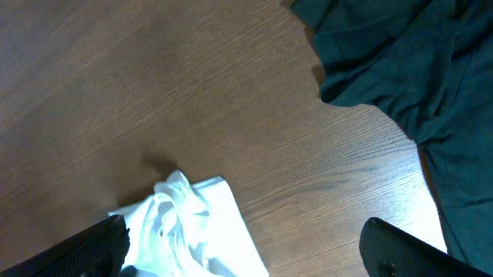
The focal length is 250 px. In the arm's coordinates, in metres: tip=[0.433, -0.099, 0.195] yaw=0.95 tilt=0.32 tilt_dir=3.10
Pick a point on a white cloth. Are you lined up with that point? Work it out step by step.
White cloth: pixel (190, 239)
Going straight down, the gripper lands at: (276, 139)
Error right in the image ≈ -0.108 m
Error up in the image ≈ -0.136 m
Image right, in the arm's axes = (cos(yaw), sin(yaw)) = (cos(0.95), sin(0.95)) = (0.582, 0.813)
Image up, in the arm's axes = (-sin(yaw), cos(yaw)) = (-0.813, 0.582)
Move = error right × image right + error up × image up = -0.108 × (0.582, 0.813) + (-0.136) × (-0.813, 0.582) = (0.048, -0.167) m
Target = tip + move = (0.433, -0.099) + (0.048, -0.167) = (0.481, -0.266) m
Distance to move = √(0.048² + (-0.167)²) = 0.174 m
Lined up (within 0.02 m)? 0.174 ≥ 0.02, so no
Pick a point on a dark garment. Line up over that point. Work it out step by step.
Dark garment: pixel (404, 50)
Going straight down, the gripper lands at: (276, 139)
Error right in the image ≈ 0.122 m
Error up in the image ≈ 0.094 m
Image right, in the arm's axes = (cos(yaw), sin(yaw)) = (cos(0.95), sin(0.95)) = (0.582, 0.813)
Image up, in the arm's axes = (-sin(yaw), cos(yaw)) = (-0.813, 0.582)
Move = error right × image right + error up × image up = 0.122 × (0.582, 0.813) + 0.094 × (-0.813, 0.582) = (-0.005, 0.154) m
Target = tip + move = (0.433, -0.099) + (-0.005, 0.154) = (0.428, 0.055) m
Distance to move = √((-0.005)² + 0.154²) = 0.154 m
Lined up before moving (within 0.02 m)? 0.154 ≥ 0.02, so no
